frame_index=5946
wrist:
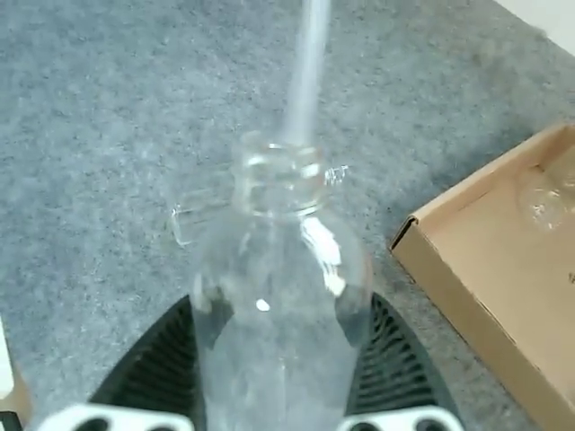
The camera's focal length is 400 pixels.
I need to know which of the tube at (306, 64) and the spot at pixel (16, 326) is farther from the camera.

The tube at (306, 64)

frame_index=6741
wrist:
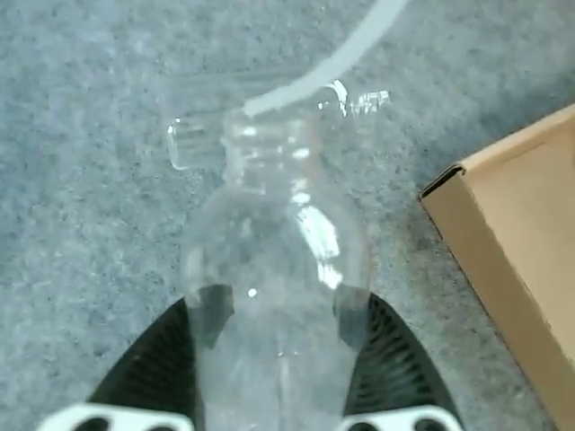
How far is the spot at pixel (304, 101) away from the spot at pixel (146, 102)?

8.3 centimetres

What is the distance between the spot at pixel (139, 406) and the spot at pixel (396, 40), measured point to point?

24.4 centimetres

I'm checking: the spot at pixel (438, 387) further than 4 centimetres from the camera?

Yes

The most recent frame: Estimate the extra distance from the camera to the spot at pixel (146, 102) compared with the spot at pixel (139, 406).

13.6 centimetres

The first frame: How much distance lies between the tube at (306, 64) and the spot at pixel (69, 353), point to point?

26.5 centimetres

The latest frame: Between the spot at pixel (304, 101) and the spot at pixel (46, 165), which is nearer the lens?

The spot at pixel (46, 165)

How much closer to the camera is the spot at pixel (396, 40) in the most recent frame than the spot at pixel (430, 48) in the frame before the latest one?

11.6 centimetres

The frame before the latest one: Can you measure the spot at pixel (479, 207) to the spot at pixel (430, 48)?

16.9 centimetres

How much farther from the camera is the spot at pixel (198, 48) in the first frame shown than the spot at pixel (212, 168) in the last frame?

13.0 centimetres

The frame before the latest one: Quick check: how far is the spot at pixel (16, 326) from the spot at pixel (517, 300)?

27.9 centimetres

